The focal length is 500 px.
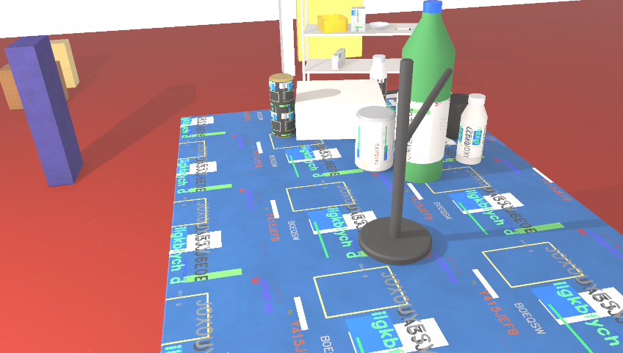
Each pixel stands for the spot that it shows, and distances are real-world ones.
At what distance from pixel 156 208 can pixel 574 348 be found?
1.738 m

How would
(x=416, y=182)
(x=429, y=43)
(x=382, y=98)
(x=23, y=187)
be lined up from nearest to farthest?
(x=429, y=43) → (x=416, y=182) → (x=382, y=98) → (x=23, y=187)

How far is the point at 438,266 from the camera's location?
70.0 cm

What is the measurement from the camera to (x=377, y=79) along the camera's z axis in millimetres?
1207

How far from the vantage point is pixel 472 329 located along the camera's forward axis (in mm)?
595

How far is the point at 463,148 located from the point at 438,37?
0.822 feet

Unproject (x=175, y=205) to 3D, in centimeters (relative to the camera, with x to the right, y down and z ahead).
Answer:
(-23.7, 5.0, 86.2)

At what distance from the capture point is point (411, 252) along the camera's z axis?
2.320 feet

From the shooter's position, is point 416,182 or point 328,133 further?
point 328,133

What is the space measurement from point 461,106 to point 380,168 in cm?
23.4

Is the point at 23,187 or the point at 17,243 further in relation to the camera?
the point at 23,187

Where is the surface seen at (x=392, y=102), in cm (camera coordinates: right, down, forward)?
(21.0, -19.1, 128.1)

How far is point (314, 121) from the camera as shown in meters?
1.068

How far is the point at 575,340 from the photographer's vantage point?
0.577m

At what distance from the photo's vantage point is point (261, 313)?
0.628 metres

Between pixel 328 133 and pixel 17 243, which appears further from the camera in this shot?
pixel 17 243

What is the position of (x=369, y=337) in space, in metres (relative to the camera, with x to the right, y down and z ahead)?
(0.069, 0.191, 0.588)

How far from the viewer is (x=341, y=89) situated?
1.136m

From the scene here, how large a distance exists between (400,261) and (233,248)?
248mm

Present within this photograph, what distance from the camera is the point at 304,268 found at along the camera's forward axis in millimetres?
705

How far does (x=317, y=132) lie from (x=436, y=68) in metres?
0.343

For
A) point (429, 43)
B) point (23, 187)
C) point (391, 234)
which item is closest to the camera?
point (391, 234)

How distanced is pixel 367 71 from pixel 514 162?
77.75 inches
